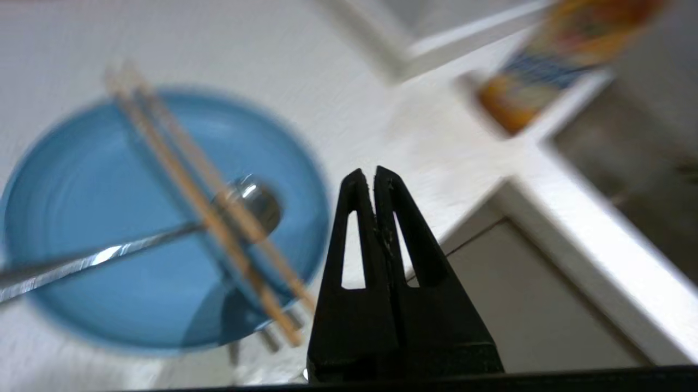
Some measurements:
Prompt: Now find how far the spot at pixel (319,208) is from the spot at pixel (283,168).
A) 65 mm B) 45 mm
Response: B)

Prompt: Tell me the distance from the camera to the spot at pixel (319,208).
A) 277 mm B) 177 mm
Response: A)

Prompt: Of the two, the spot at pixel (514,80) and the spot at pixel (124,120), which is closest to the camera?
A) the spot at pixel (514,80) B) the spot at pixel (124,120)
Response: B)

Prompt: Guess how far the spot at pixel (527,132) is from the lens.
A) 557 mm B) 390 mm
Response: B)

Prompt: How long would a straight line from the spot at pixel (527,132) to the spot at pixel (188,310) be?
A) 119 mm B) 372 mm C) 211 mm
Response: B)

